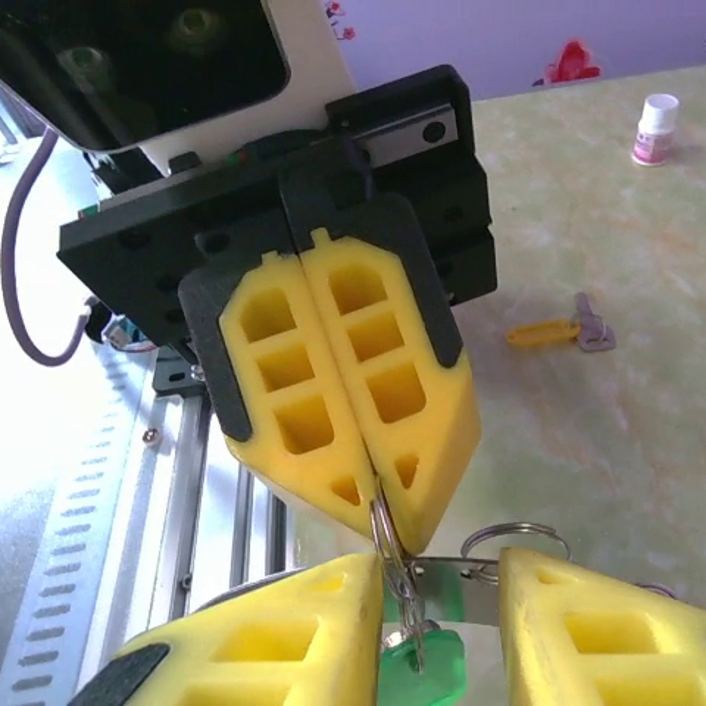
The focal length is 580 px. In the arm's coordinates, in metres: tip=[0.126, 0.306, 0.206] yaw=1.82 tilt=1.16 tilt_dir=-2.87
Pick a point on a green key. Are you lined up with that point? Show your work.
Green key: at (440, 684)
Spot straight below the gripper: (447, 620)
Offset right in the image ≈ -0.002 m
Offset up in the image ≈ -0.009 m
Image right, in the arm's axes = (cos(yaw), sin(yaw)) = (cos(1.82), sin(1.82)) = (-0.247, 0.969)
Image up, in the arm's axes = (-sin(yaw), cos(yaw)) = (-0.969, -0.247)
Move = offset right · image right + offset up · image up = -0.002 · (-0.247, 0.969) + (-0.009) · (-0.969, -0.247) = (0.009, 0.000) m
Target = tip + move = (0.126, 0.306) + (0.009, 0.000) = (0.135, 0.306) m
Distance to move = √(0.009² + 0.000²) = 0.009 m
Lined up (within 0.02 m)? 0.009 < 0.02, so yes
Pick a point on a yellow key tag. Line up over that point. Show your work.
Yellow key tag: at (561, 330)
Spot straight below the gripper: (447, 620)
Offset right in the image ≈ 0.072 m
Offset up in the image ≈ 0.224 m
Image right, in the arm's axes = (cos(yaw), sin(yaw)) = (cos(1.82), sin(1.82)) = (-0.247, 0.969)
Image up, in the arm's axes = (-sin(yaw), cos(yaw)) = (-0.969, -0.247)
Move = offset right · image right + offset up · image up = 0.072 · (-0.247, 0.969) + 0.224 · (-0.969, -0.247) = (-0.235, 0.014) m
Target = tip + move = (0.126, 0.306) + (-0.235, 0.014) = (-0.109, 0.320) m
Distance to move = √((-0.235)² + 0.014²) = 0.235 m
Lined up already (within 0.02 m)? 0.235 ≥ 0.02, so no
